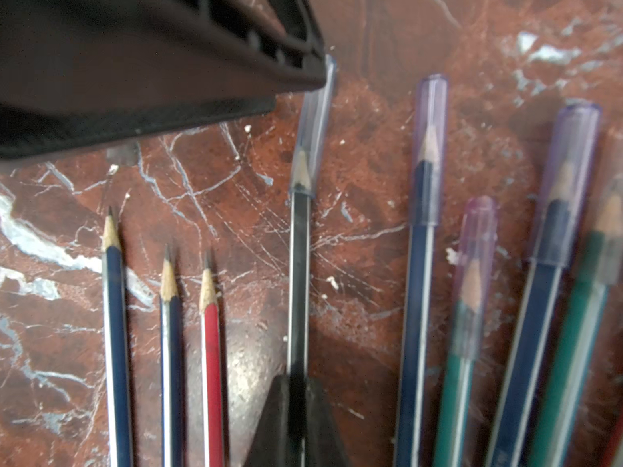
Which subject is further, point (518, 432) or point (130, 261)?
point (130, 261)

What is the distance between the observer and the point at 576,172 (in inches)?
3.33

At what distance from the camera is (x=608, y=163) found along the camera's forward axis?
0.089 metres

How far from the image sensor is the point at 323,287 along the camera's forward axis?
0.323 ft

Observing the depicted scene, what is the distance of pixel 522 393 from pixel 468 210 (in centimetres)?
5.3

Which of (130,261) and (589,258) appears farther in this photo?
(130,261)

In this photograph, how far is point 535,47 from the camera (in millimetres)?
96

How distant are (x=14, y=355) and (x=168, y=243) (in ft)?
0.282

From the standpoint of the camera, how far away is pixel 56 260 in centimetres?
11.0

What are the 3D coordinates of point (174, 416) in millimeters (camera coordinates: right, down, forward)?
(-51, 63, 97)

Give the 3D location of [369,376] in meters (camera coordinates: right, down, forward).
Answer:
(0.020, 0.047, 0.096)

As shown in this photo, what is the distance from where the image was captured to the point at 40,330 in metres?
0.109

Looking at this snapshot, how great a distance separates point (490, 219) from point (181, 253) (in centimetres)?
10.9

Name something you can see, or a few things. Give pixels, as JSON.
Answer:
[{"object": "clear bluish cap", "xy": [313, 117]}]

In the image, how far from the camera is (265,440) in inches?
2.55

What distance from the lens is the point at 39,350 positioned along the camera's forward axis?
4.26 inches

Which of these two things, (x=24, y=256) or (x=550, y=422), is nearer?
(x=550, y=422)

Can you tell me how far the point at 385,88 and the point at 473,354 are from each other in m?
0.088
